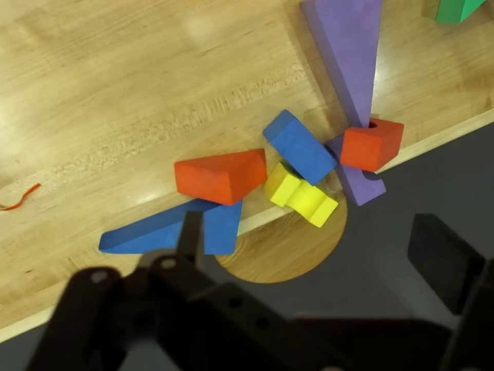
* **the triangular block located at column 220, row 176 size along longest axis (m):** 0.103
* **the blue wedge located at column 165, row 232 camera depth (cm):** 40.8
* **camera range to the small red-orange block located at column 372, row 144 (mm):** 365
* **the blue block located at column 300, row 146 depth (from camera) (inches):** 15.3
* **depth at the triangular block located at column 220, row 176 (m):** 0.384
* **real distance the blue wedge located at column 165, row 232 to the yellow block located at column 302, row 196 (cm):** 15.6
